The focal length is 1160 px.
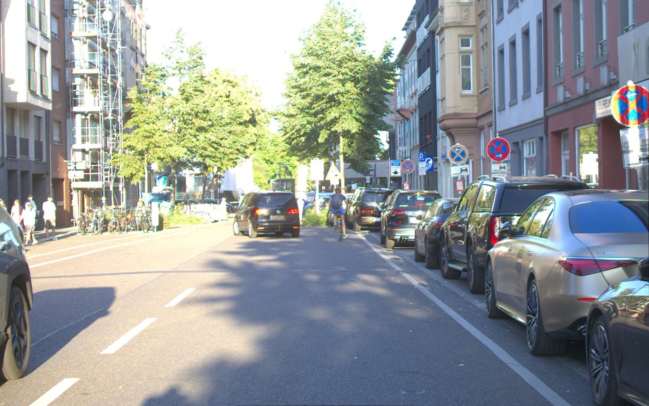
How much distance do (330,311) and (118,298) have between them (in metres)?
3.62

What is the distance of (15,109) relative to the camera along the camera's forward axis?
50.7 m

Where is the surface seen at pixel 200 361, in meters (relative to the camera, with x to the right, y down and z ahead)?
(-1.07, 1.41, 10.14)

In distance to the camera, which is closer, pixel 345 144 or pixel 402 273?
pixel 402 273

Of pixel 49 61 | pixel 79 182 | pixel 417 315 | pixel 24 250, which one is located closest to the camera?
pixel 24 250

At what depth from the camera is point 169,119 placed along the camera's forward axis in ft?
186

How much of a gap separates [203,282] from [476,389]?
36.1ft

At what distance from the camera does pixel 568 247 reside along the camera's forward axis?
9.95 m

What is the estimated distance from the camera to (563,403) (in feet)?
26.9

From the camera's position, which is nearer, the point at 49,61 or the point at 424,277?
the point at 424,277

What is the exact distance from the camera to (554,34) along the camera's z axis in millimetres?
32357

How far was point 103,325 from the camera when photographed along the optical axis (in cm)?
1308

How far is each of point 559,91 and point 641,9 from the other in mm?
7937

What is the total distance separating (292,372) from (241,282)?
10007mm

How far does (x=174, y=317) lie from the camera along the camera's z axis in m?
13.8

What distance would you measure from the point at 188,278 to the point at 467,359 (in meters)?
10.5

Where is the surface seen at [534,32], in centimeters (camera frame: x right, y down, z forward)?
(664, -516, 3615)

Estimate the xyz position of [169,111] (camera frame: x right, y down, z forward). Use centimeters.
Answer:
(-735, -417, 5564)

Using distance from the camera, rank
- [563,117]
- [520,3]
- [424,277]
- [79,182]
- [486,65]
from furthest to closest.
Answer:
[79,182]
[486,65]
[520,3]
[563,117]
[424,277]

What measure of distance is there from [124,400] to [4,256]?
1.38m

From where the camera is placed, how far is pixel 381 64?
54874mm

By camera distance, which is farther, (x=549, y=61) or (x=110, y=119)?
(x=110, y=119)

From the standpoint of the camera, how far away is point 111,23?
207ft
